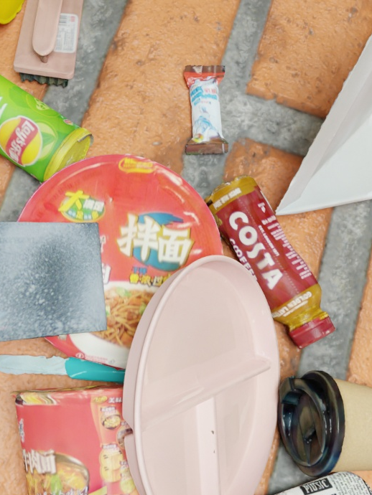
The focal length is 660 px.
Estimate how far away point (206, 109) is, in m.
0.699
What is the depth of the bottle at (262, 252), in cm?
64.7
